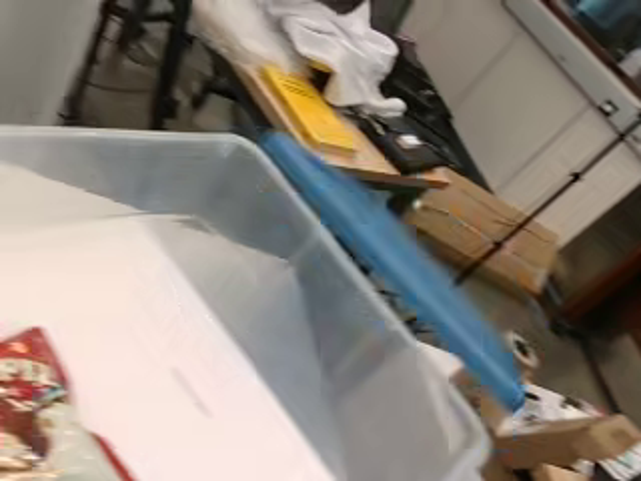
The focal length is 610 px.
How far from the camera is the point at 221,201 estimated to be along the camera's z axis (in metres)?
0.44

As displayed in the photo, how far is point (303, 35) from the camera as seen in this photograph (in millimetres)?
1114
